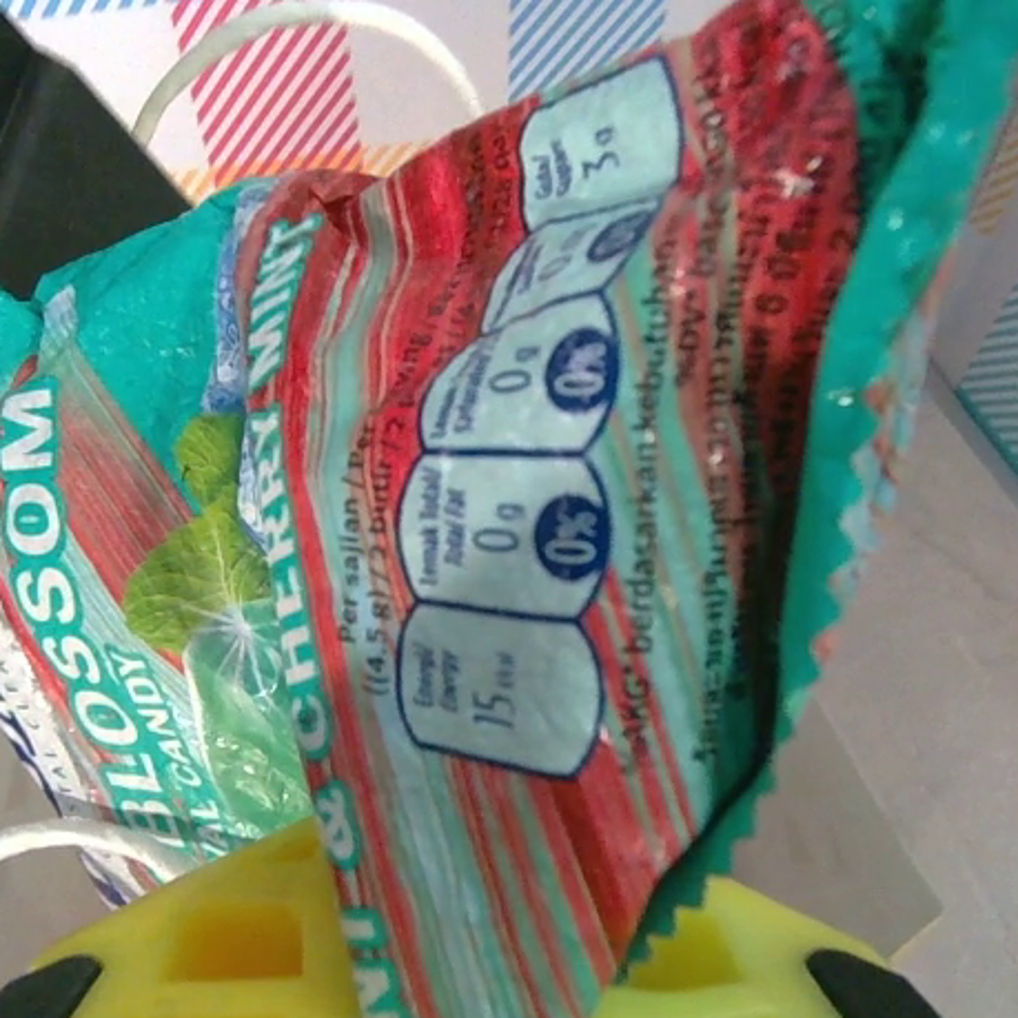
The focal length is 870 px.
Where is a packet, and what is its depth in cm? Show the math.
Location: (560, 431)
Opposite edges: (363, 1010), (670, 44)
Size in pixels = √((670 - 363)² + (1010 - 44)²) = 1014 px
Real size ≈ 6.9 cm
Depth = focal length · real size / size in pixels = 870 · 6.9 / 1014 = 5.9 cm
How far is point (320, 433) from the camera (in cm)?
6.7
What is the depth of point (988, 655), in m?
0.462
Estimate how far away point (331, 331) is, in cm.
7.3
